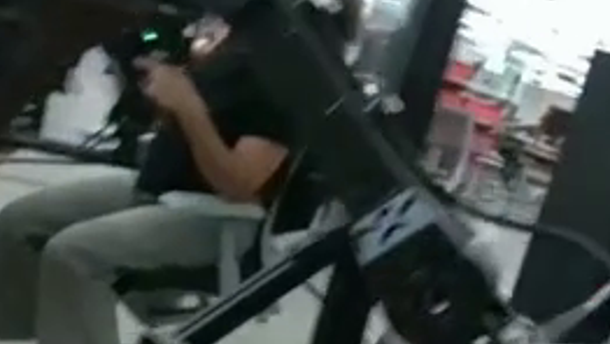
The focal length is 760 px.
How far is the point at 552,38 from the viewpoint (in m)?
4.548

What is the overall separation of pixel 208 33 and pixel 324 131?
2.99 inches

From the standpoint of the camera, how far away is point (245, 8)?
0.403 m

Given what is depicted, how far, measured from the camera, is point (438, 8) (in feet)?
1.905

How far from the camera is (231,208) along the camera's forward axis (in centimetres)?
196.3

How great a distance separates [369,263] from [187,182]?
161.6cm

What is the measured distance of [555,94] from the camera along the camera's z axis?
454.6 centimetres

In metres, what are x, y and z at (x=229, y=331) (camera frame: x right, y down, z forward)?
(-0.056, 0.122, 0.585)

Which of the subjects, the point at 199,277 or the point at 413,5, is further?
the point at 199,277

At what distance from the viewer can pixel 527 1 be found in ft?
15.197

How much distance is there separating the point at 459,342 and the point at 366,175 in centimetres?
9.7

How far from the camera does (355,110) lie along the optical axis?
1.287ft

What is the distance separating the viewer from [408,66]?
0.588m

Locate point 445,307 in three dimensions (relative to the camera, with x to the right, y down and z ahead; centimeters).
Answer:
(6.9, 6.7, 36.2)

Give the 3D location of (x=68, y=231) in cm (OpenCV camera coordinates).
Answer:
(-53.2, 14.5, 188.2)

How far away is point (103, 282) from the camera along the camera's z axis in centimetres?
185.1

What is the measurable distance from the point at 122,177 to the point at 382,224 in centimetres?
168.6

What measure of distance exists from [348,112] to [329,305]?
0.270 metres

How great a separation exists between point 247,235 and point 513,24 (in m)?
3.204
